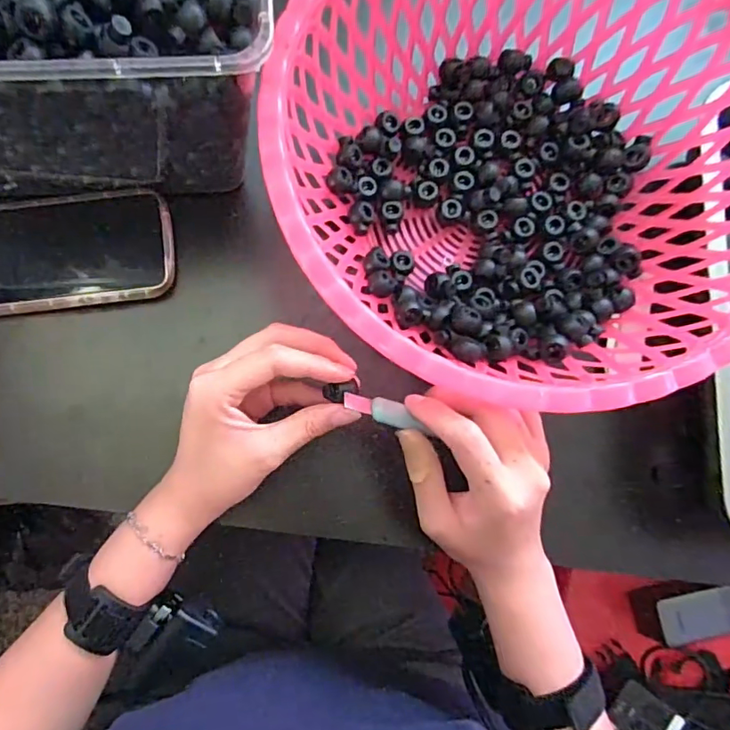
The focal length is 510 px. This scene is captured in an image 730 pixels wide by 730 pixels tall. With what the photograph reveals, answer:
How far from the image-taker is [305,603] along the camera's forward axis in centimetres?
46.5

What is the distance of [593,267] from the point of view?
1.230ft

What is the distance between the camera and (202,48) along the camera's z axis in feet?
0.855

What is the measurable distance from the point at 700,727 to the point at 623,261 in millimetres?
615

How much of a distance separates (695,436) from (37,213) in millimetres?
535

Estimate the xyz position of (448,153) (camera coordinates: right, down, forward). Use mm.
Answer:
(53, -145, 382)

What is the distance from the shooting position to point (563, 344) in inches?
13.06

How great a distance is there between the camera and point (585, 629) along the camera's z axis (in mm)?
642

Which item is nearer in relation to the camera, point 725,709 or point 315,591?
point 315,591

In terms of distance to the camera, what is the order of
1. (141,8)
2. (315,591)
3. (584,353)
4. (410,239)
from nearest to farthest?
1. (141,8)
2. (584,353)
3. (410,239)
4. (315,591)

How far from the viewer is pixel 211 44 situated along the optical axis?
0.858ft

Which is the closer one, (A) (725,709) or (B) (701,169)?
(B) (701,169)

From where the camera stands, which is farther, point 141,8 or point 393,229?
point 393,229

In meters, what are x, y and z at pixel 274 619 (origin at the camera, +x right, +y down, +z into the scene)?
(-0.080, 0.219, 0.412)

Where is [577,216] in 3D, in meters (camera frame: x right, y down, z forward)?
(0.139, -0.098, 0.384)

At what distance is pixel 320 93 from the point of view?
33.8 centimetres

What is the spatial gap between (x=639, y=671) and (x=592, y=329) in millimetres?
516

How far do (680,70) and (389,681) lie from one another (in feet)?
1.673

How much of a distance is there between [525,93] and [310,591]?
452 millimetres

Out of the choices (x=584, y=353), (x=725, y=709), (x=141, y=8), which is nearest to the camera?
(x=141, y=8)

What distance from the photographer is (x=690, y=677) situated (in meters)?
0.647

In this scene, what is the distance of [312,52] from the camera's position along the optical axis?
0.317 m

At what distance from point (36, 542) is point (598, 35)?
1.026m
